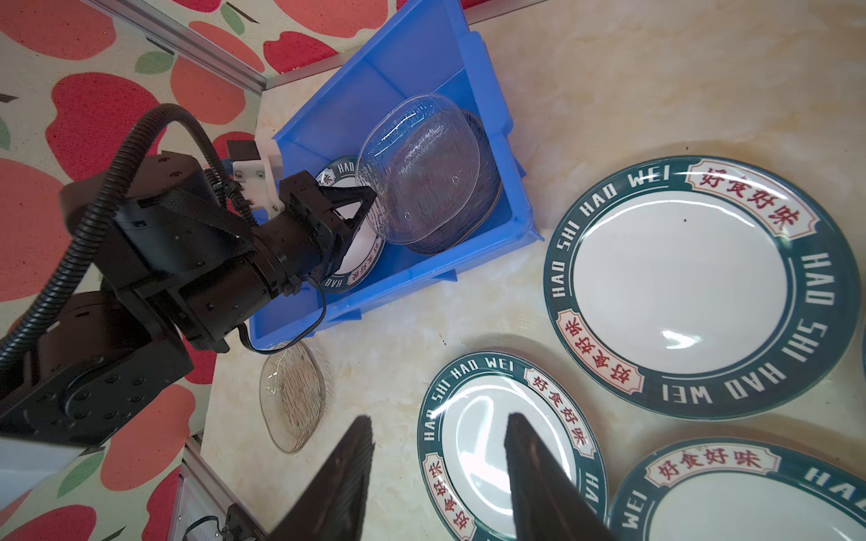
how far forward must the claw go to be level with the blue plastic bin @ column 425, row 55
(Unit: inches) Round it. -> ~13 in
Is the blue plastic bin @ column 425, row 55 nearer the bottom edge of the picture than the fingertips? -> no
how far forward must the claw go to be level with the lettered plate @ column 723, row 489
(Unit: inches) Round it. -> ~2 in
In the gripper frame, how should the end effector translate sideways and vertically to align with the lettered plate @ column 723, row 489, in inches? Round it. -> 8 in to the right, 6 in down
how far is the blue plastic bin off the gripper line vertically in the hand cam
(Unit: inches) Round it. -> 5 in up
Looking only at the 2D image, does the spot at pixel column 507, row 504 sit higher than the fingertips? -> no
